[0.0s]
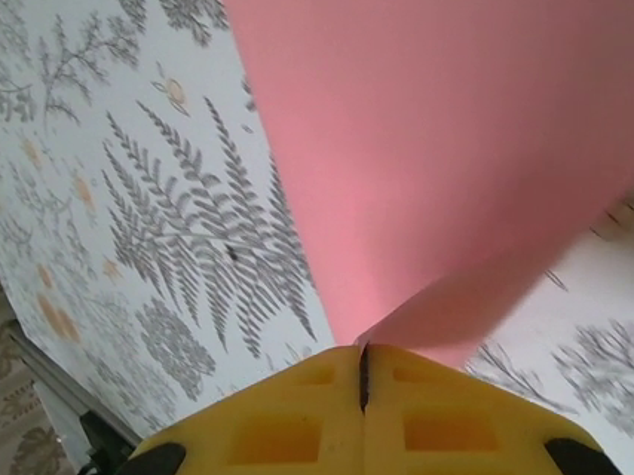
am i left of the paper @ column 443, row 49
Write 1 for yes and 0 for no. 1
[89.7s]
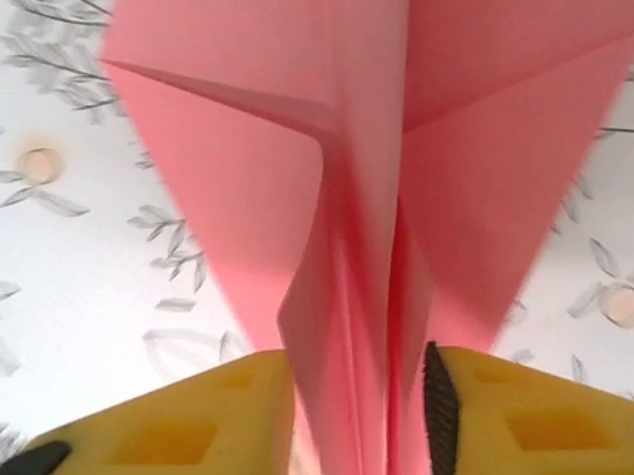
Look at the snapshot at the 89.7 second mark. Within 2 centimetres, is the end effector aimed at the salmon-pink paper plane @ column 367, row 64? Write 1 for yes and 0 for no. 0
